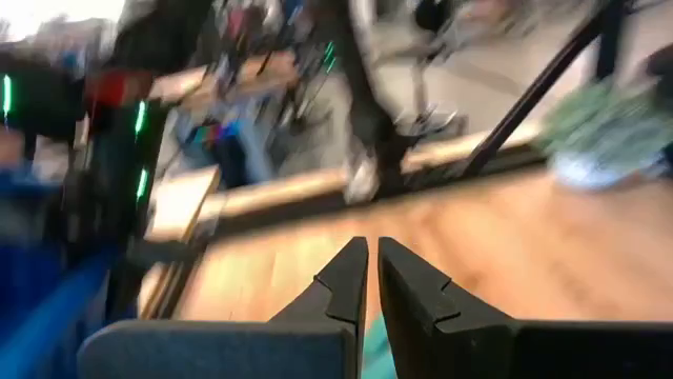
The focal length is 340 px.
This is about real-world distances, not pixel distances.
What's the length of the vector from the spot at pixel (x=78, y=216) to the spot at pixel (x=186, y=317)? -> Roughly 225 mm in a straight line.
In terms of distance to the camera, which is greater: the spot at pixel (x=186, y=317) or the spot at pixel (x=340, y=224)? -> Looks like the spot at pixel (x=340, y=224).
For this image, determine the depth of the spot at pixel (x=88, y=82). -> 272 mm.
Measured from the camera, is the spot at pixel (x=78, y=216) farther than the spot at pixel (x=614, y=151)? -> No
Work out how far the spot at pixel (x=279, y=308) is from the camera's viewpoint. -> About 433 mm from the camera.
